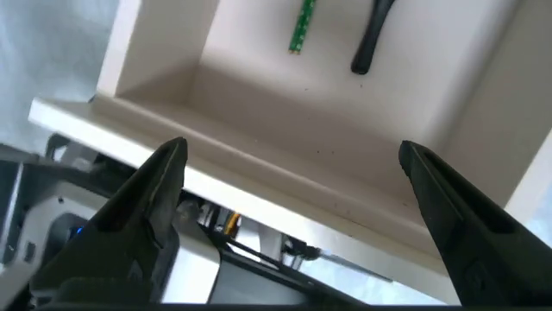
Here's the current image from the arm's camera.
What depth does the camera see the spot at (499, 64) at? Close to 29.3 centimeters.
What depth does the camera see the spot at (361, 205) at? Close to 24.7 centimeters.
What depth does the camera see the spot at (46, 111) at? Close to 21.4 centimeters.
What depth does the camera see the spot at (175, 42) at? Close to 30.3 centimeters.
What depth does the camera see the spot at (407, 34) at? Close to 34.2 centimeters.
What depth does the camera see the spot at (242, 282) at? Close to 31.3 centimeters.
